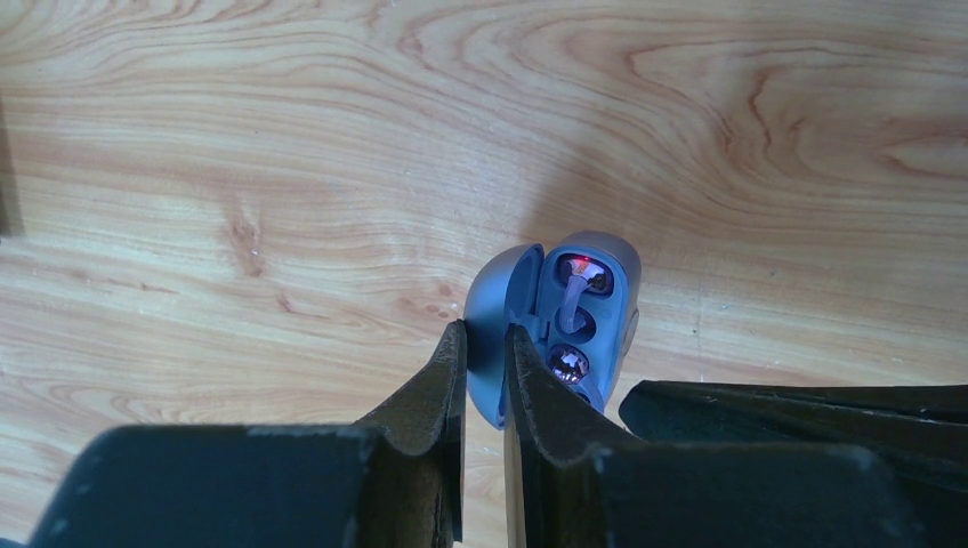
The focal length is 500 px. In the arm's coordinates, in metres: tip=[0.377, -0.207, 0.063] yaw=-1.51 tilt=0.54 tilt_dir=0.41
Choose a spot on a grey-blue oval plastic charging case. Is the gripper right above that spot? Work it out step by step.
Grey-blue oval plastic charging case: at (515, 296)
Going straight down, the gripper lands at: (514, 275)
Offset right in the image ~ 0.008 m
Offset up in the image ~ 0.017 m (as if seen from straight overhead; perspective puts the point's pixel below the landing spot)
Image right, in the arm's axes = (cos(yaw), sin(yaw)) = (cos(-1.51), sin(-1.51)) = (0.061, -0.998)
Image up, in the arm's axes = (-sin(yaw), cos(yaw)) = (0.998, 0.061)
Move = offset right * image right + offset up * image up = 0.008 * (0.061, -0.998) + 0.017 * (0.998, 0.061) = (0.017, -0.007) m
Target = tip + move = (0.377, -0.207) + (0.017, -0.007) = (0.394, -0.214) m
Length of the move = sqrt(0.017**2 + (-0.007)**2) = 0.018 m
Lined up (within 0.02 m)? 0.018 < 0.02, so yes
